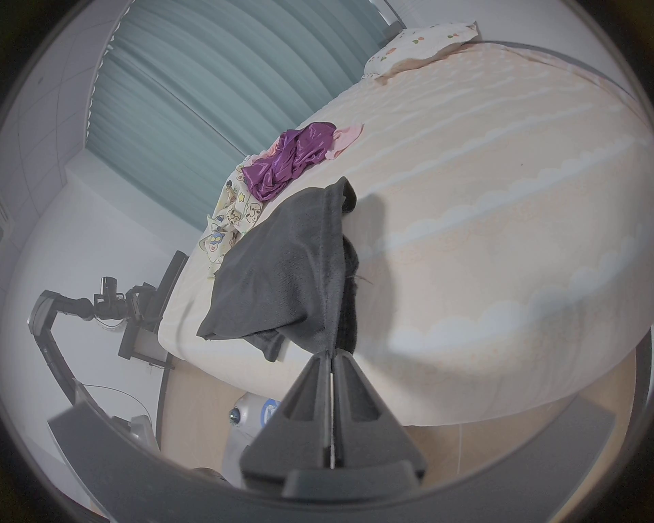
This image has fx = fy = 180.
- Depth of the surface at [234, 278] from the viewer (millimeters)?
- about 214 millimeters
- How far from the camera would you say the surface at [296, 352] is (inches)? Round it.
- about 5 inches
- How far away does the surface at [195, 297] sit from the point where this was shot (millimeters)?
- about 470 millimeters
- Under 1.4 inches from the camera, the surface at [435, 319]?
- nope
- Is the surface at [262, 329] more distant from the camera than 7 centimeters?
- yep
